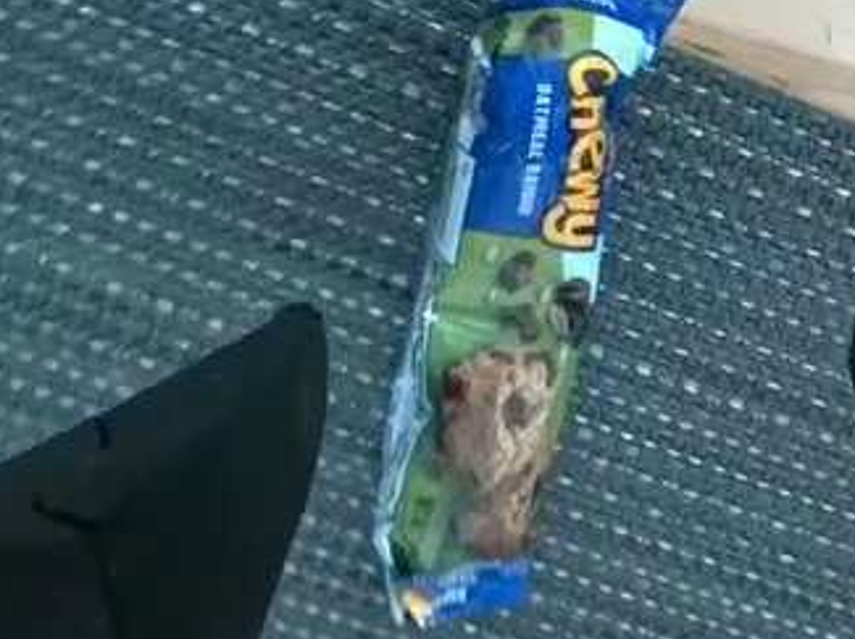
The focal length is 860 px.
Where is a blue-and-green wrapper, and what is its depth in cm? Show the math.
Position in the image: (585, 1)
Opposite edges: (429, 261), (590, 304)
Apparent size = √((590 - 429)² + (304 - 261)²) = 167 px
Actual size ≈ 2.9 cm
Depth = focal length · actual size / apparent size = 860 · 2.9 / 167 = 14.9 cm
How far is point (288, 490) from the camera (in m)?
0.09
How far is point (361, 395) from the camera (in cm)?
17.4
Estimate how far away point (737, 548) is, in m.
0.18
